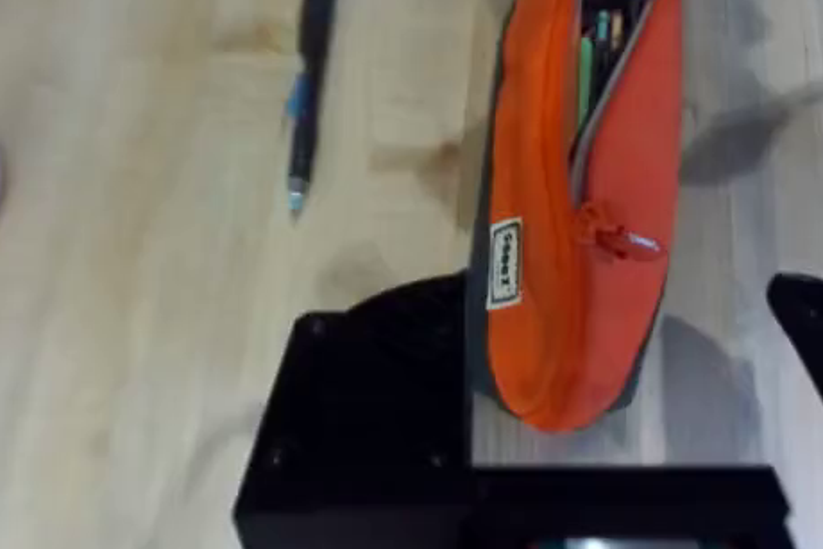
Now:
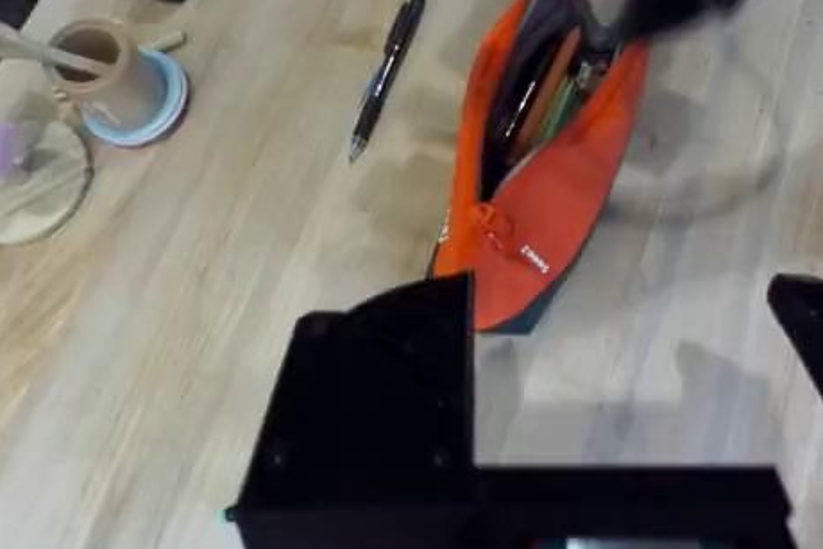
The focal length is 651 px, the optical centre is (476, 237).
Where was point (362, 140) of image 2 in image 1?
[303, 182]
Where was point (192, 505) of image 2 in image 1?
out of view
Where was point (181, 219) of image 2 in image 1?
[34, 365]
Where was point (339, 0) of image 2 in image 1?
out of view
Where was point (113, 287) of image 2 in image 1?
out of view
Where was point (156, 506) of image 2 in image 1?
out of view
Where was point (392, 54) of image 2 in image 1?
[311, 51]
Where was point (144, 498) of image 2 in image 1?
out of view
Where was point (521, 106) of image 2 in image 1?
hidden
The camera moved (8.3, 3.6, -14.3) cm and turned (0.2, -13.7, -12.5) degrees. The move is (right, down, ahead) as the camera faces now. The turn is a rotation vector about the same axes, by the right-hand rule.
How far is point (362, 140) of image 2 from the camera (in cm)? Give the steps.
In image 1: (303, 182)
Lens distortion: small
Corrected for the turn = (303, 182) rotated by (-0.2, 13.7, 12.5) degrees = (476, 168)
Disparity in x = 476 − 362 = 114 px
Pixels from centre = 476 − 476 = 0 px
Depth = (focal length × move right − pixels from centre × move ahead) ÷ disparity = (651 × 8.3 − 0 × (-14.3)) ÷ 114 = (5403.3 − 0) ÷ 114 = 5403.3 ÷ 114 = 47.4 cm
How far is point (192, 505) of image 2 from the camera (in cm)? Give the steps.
In image 1: out of view, so can't triangulate
Depth by eye ≈ 40.8 cm
